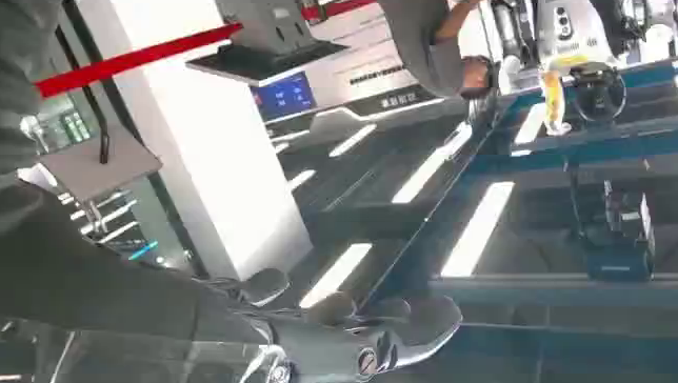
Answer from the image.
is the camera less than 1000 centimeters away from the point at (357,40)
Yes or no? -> yes
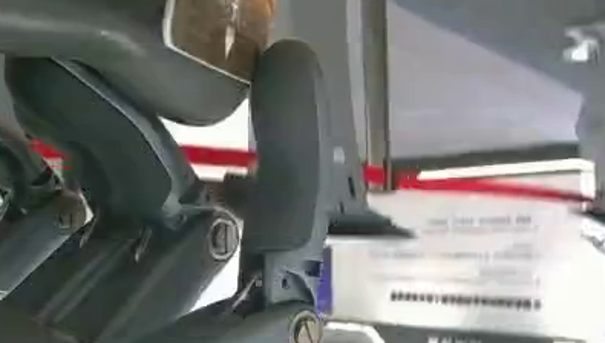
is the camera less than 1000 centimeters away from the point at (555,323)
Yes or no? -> yes
